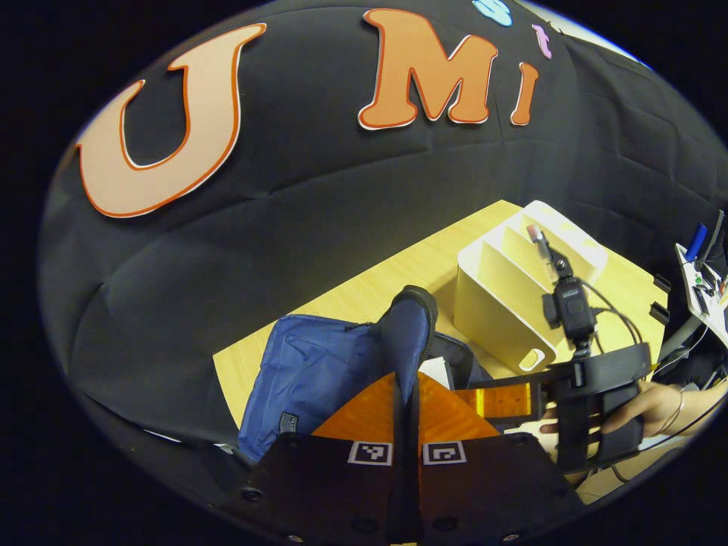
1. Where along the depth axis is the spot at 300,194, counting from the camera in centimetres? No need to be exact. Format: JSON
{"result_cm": 37}
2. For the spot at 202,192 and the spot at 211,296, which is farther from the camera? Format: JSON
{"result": "spot at 211,296"}
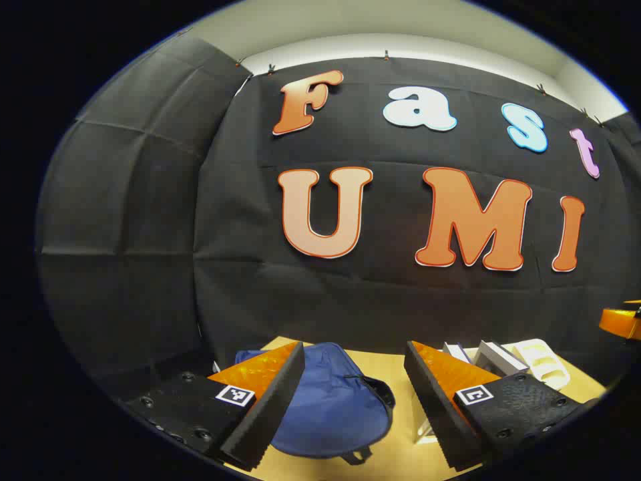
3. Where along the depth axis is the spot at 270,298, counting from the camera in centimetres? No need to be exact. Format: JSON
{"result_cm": 72}
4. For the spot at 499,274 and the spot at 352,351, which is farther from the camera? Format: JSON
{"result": "spot at 352,351"}
